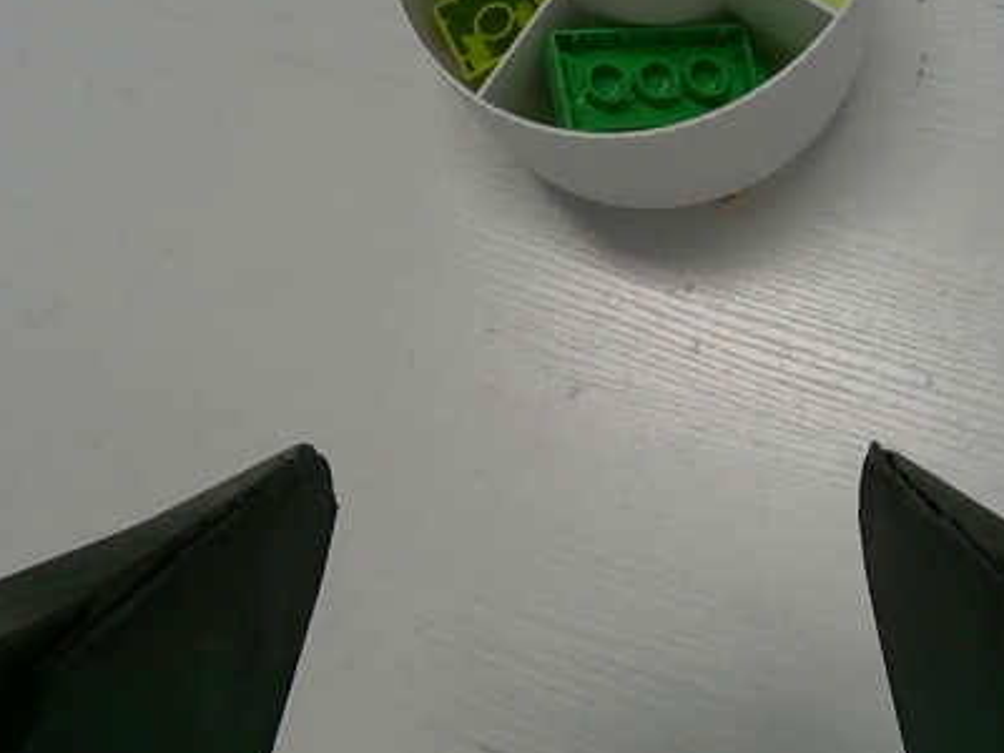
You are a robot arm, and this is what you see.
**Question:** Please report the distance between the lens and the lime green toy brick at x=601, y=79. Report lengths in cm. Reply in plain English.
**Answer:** Measured from the camera, the lime green toy brick at x=601, y=79 is 29.4 cm away.

